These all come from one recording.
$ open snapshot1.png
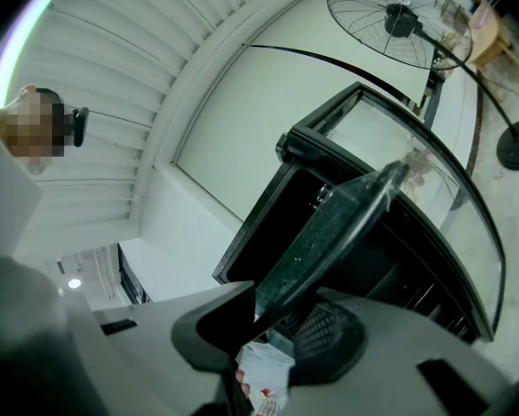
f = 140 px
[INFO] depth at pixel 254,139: 1148mm
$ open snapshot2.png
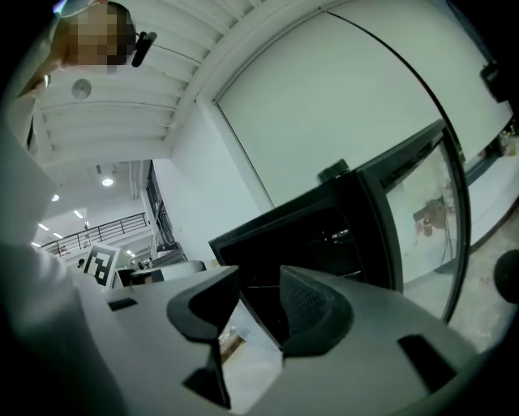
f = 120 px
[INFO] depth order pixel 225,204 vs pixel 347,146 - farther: pixel 225,204
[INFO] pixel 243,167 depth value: 1098mm
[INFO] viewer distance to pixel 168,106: 1180mm
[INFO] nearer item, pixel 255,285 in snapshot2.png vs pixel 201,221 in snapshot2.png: pixel 255,285 in snapshot2.png
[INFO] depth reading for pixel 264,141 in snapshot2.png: 1046mm
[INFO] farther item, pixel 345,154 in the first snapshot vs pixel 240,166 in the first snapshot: pixel 240,166 in the first snapshot
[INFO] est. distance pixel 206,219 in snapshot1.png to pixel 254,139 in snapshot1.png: 806mm
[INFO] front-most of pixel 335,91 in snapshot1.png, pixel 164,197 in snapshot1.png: pixel 335,91 in snapshot1.png
